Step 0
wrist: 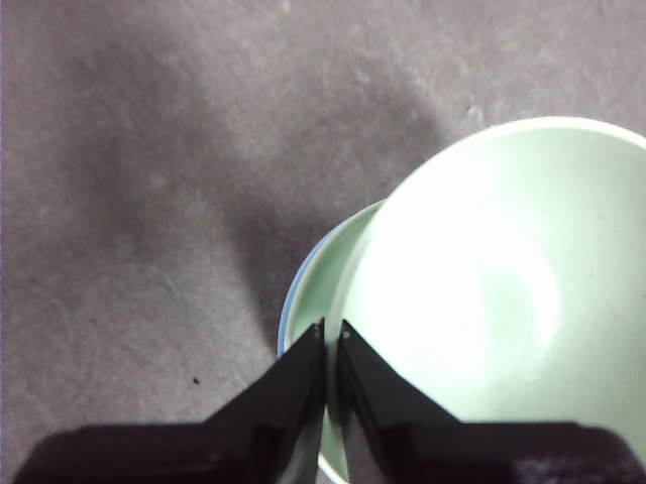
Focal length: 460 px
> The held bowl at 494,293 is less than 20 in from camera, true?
yes
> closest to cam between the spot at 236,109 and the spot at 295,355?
the spot at 295,355
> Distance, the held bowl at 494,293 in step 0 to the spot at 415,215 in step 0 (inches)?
approximately 1.9 in
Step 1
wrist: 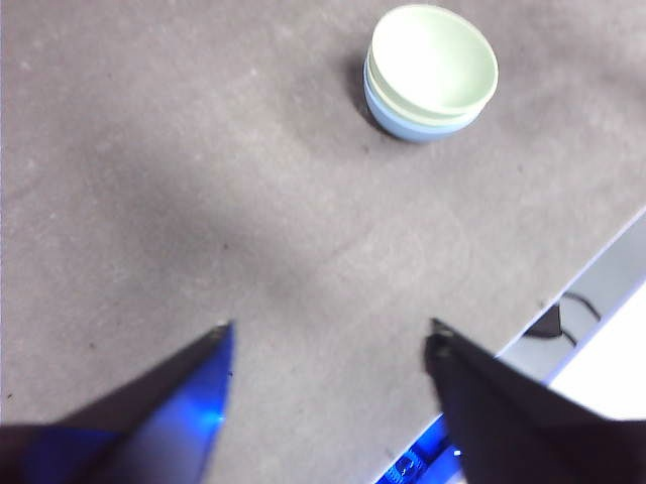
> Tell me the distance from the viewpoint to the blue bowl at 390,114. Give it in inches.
approximately 19.2 in
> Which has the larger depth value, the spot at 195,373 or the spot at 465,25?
the spot at 465,25
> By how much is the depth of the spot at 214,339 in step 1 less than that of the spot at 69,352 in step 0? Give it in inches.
4.4 in
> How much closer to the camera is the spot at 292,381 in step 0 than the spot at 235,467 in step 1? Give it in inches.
11.7 in
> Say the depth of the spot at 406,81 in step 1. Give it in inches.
approximately 21.2 in
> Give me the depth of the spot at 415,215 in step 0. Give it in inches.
approximately 6.1 in
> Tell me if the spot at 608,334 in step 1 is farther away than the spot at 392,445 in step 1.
yes
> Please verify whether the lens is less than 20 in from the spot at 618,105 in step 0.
yes
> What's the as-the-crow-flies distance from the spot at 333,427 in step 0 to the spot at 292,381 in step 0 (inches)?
approximately 1.3 in
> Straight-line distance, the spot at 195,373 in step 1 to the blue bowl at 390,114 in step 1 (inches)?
approximately 16.9 in
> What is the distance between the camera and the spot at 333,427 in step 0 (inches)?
approximately 4.7 in
